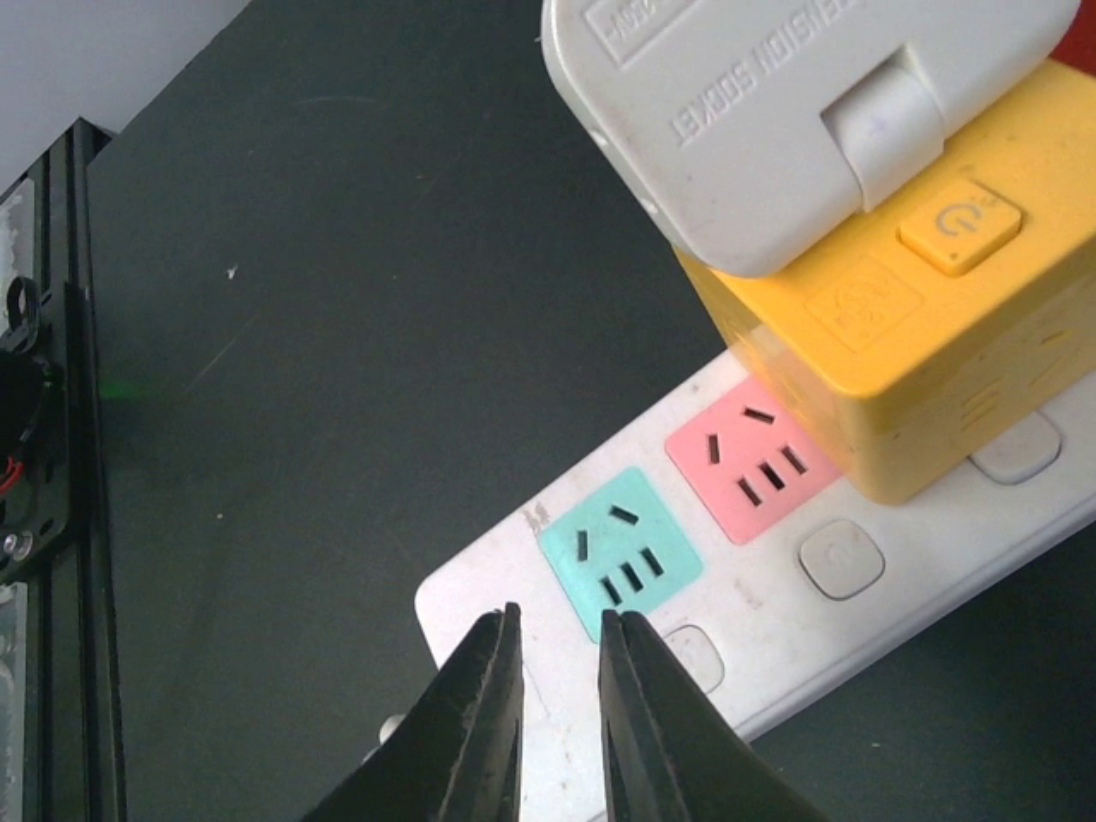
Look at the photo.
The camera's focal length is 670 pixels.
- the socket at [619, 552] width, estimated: 33 millimetres.
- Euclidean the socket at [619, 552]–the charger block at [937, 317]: 96 millimetres.
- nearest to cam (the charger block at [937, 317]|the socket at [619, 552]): The charger block.
